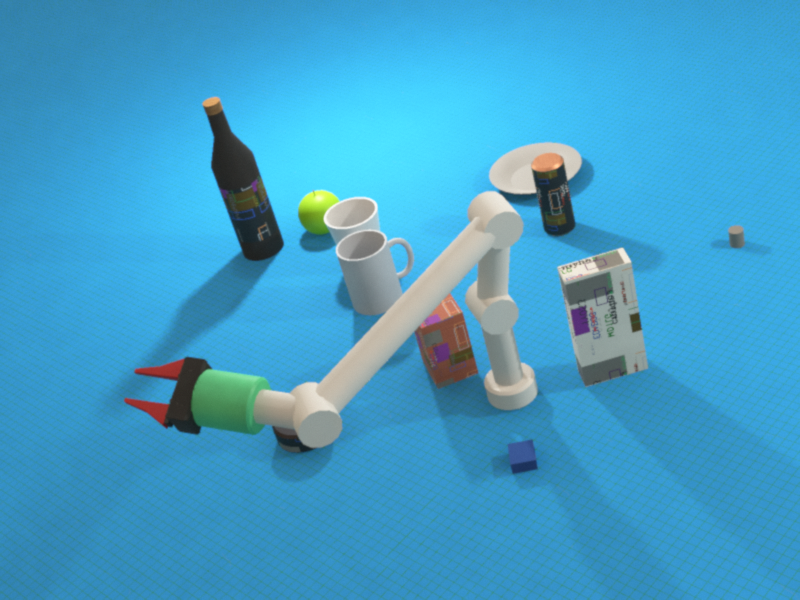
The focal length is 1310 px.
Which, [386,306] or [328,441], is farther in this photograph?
[386,306]

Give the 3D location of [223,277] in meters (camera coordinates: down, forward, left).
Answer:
(-0.039, 2.299, 0.310)

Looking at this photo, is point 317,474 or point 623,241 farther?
point 623,241

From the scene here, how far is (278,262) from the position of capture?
2.296 metres

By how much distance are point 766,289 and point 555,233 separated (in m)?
0.374

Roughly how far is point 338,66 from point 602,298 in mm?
1282

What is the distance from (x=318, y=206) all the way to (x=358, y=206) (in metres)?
0.099

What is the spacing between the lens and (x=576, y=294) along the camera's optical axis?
1756mm

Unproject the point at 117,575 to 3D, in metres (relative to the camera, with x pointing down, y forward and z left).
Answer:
(0.372, 1.769, 0.381)

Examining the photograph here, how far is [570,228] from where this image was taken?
2.153 metres

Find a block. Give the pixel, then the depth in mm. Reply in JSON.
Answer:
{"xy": [522, 456], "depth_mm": 1744}

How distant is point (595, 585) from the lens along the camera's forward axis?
5.137 feet

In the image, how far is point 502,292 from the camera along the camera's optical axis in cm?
174.9

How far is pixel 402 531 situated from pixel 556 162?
68.9 cm

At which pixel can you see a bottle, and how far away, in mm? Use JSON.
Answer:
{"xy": [242, 189], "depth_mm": 2229}

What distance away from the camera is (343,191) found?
2.438 metres

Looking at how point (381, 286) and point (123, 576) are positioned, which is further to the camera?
point (381, 286)

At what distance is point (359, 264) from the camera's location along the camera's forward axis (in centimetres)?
204.7

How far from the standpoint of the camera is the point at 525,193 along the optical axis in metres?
2.246
